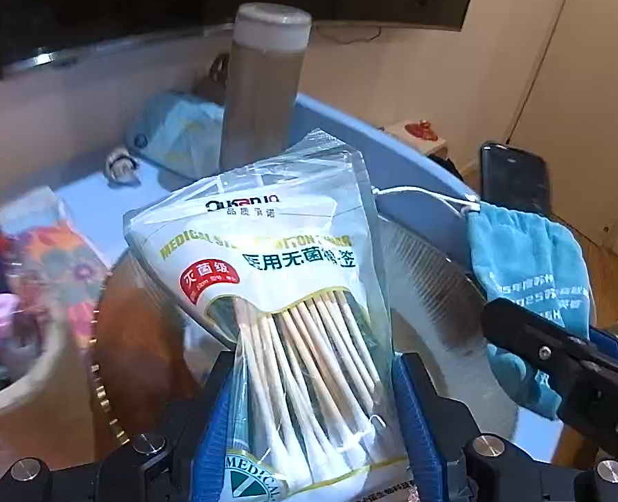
1. depth check: point (64, 175) beyond point (379, 97)?
A: Yes B: No
B
2. How far is point (291, 496) from where the picture was taken?
A: 33 mm B: 55 mm C: 92 mm D: 154 mm
C
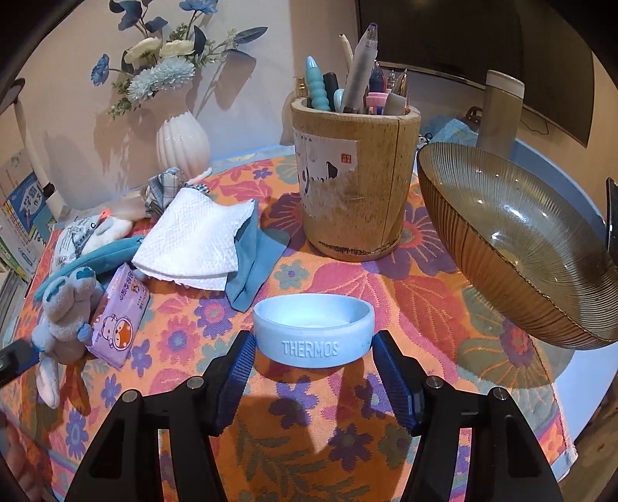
3. depth check: point (475, 368) beyond point (392, 392)?
A: Yes B: No
A
4. How far is point (175, 255) from where the picture was taken?
A: 188 mm B: 270 mm
A
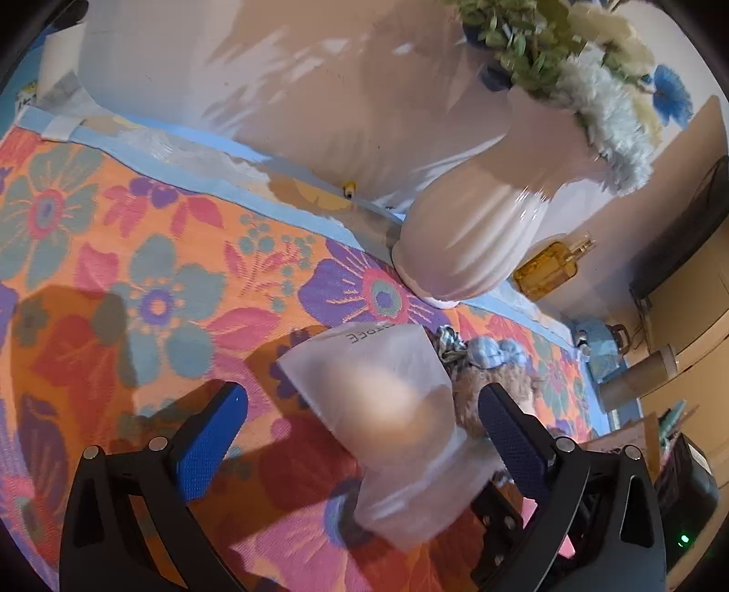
5. depth check: point (202, 436) beyond point (342, 535)?
A: Yes B: No
B
6. How far is point (200, 394) from where the picture was taken?
A: 56 mm B: 187 mm C: 102 mm
C
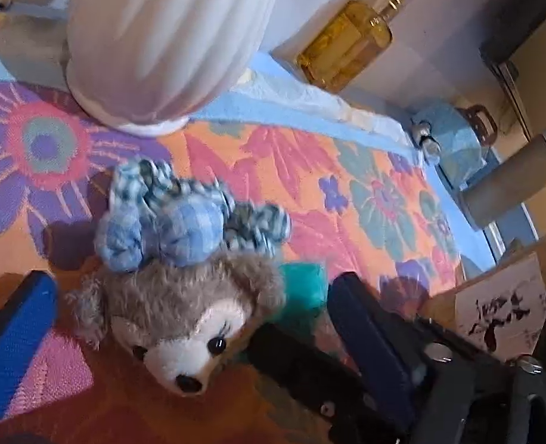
7. depth check: point (338, 61) beyond point (461, 163)?
A: No B: Yes
A
8. How far is point (193, 78) from where the picture was taken?
A: 139 mm B: 304 mm
A
